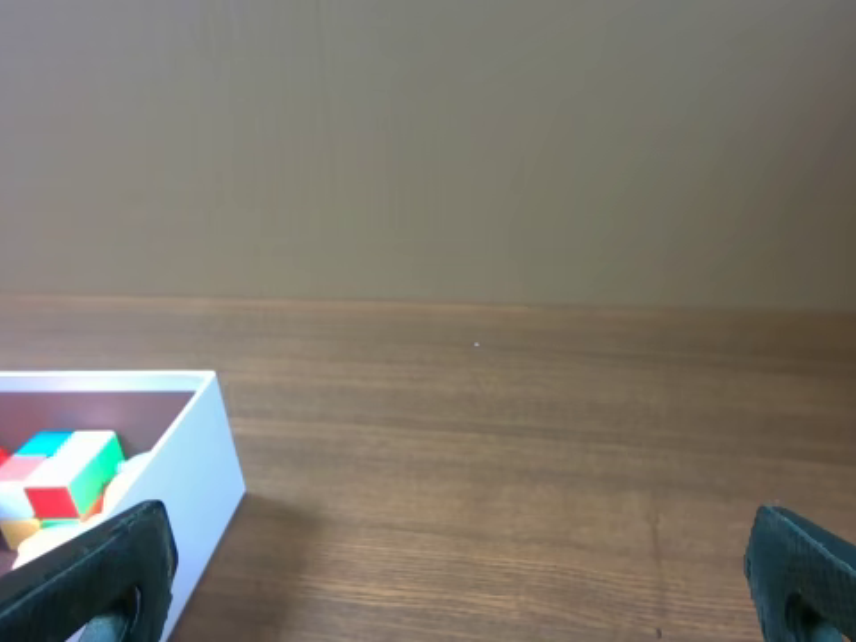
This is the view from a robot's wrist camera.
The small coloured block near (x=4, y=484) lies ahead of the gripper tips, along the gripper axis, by 17.2 centimetres.
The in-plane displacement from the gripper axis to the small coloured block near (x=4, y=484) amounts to 25.2 centimetres left and 14.0 centimetres down.
